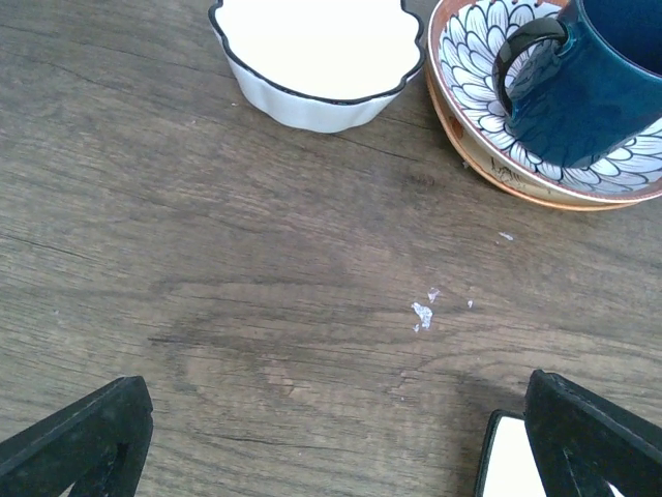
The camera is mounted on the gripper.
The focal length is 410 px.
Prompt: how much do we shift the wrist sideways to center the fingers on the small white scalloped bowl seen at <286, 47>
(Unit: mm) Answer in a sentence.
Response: With respect to the gripper tips, the lateral displacement of the small white scalloped bowl seen at <286, 47> is 37 millimeters left.

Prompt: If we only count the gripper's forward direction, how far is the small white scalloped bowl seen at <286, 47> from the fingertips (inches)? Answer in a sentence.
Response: Counting only the direction the gripper points, the small white scalloped bowl seen at <286, 47> is ahead of the jaw tips by 10.1 inches.

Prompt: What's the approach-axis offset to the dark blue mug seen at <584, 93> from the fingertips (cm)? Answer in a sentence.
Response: The dark blue mug seen at <584, 93> lies ahead of the gripper tips, along the gripper axis, by 17.3 centimeters.

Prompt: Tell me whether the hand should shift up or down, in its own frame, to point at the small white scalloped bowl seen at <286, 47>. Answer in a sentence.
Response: In the tool frame, pointing straight at the small white scalloped bowl seen at <286, 47> requires the gripper to move up.

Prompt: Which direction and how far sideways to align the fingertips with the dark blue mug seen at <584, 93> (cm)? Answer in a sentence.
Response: I need to move sideways to line up with the dark blue mug seen at <584, 93>, and the move is 14.2 centimeters right.

